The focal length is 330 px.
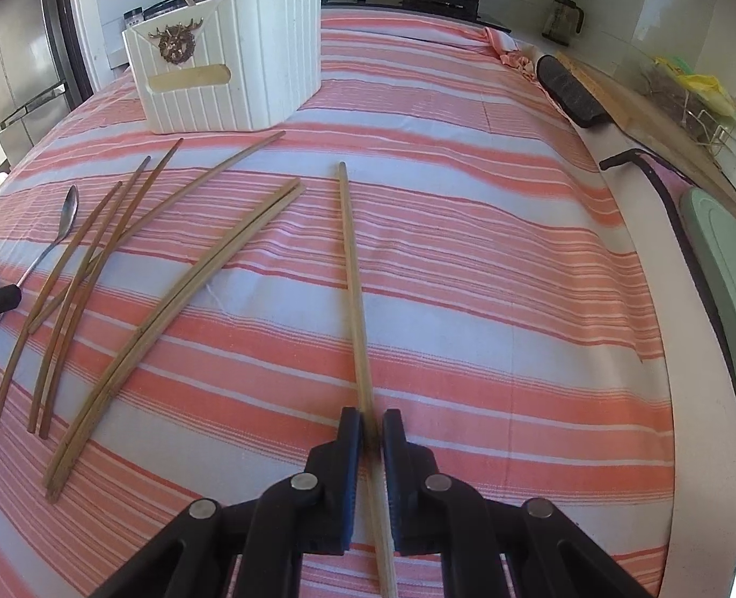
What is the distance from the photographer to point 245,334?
0.463 ft

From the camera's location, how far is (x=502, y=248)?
0.18 m

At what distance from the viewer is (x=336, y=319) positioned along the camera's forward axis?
148 mm

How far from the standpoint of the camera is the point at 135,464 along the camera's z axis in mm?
103

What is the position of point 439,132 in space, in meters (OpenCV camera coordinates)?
(0.058, -0.138, 0.243)

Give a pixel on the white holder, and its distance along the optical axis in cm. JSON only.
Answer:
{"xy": [235, 88], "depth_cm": 20.6}

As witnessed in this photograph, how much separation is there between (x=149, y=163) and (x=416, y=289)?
24.6 cm

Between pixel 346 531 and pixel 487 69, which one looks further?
pixel 487 69

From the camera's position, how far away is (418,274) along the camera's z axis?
16.3 centimetres

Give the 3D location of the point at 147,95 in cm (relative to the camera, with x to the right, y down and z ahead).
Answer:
(-20.2, -19.6, 21.2)

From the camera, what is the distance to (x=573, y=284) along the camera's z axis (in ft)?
0.54

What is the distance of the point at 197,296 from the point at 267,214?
62 mm

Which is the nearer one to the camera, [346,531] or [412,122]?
[346,531]

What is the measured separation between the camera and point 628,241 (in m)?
0.18

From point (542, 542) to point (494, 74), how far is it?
1.739 ft

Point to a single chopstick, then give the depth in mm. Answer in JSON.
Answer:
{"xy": [356, 303], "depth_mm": 152}

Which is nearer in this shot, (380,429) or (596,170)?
(380,429)

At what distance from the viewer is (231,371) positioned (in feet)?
0.43

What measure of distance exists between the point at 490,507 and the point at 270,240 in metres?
0.16
